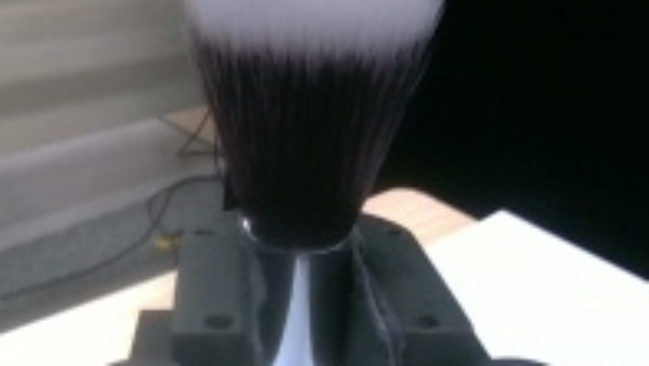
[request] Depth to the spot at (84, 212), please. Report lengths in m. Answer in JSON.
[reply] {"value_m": 1.83}
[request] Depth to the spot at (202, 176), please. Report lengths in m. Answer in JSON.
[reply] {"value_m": 2.14}
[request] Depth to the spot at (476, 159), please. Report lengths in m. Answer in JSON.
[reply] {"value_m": 1.36}
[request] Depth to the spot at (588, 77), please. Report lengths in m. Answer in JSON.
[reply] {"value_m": 1.18}
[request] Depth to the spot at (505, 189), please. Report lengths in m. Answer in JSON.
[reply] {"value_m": 1.32}
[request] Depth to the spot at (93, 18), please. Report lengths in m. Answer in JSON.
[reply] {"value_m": 1.55}
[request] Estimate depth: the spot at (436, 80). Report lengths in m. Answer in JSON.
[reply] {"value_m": 1.41}
